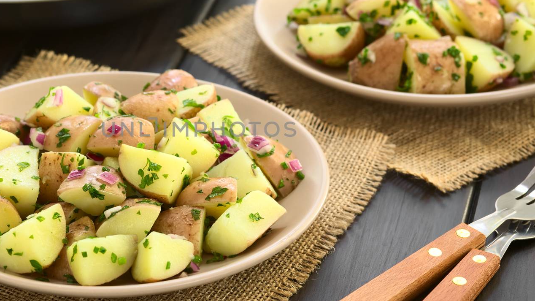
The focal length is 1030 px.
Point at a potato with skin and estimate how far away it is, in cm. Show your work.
Position in the image: (332, 42)
Edges: (300, 42), (363, 42)
Apparent span = 363 − 300 = 63 px
Actual span ≈ 4.4 cm
Distance from the camera = focal length × actual span ÷ apparent span = 1030 × 4.4 ÷ 63 = 71.9 cm
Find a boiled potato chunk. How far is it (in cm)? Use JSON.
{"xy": [29, 242], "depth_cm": 52.1}
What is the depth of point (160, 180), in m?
0.548
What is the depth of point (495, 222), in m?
0.576
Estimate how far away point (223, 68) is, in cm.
75.7
